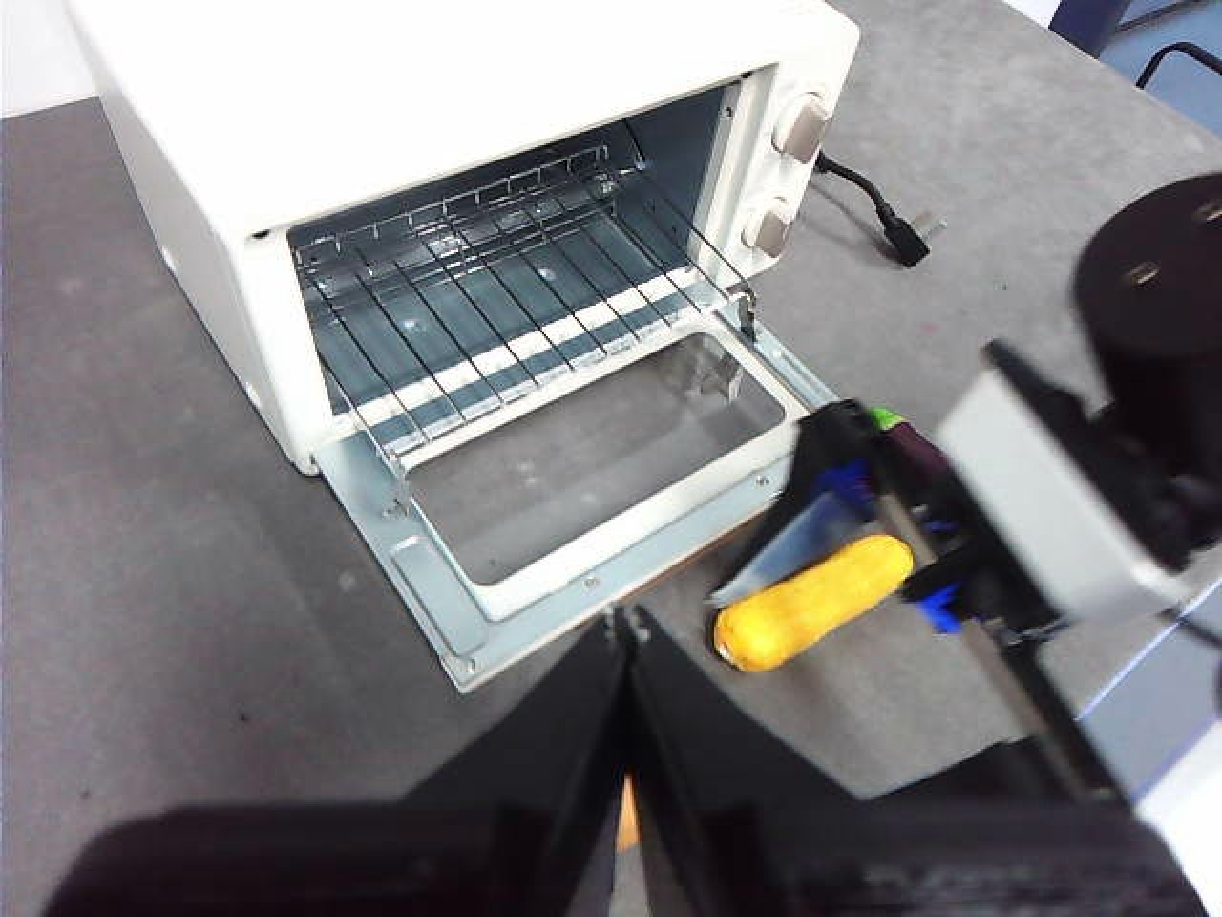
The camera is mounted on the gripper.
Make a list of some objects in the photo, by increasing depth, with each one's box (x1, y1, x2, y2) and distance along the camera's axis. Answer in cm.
1. yellow corn toy: [714, 535, 913, 672]; 45.0 cm
2. white toaster oven: [71, 0, 857, 690]; 60.4 cm
3. black power plug: [815, 153, 930, 267]; 67.4 cm

